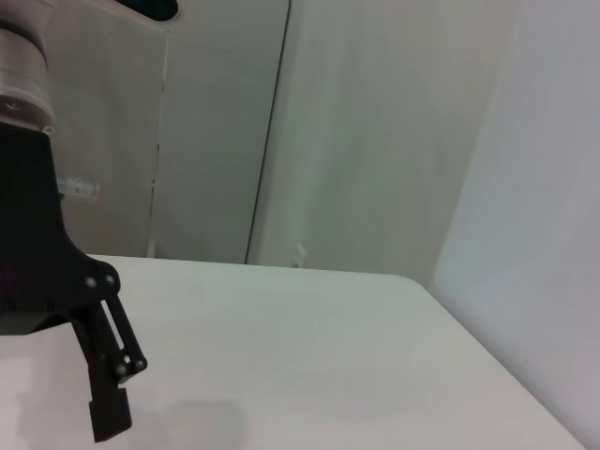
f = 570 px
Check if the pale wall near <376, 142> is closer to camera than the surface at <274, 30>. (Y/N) Y
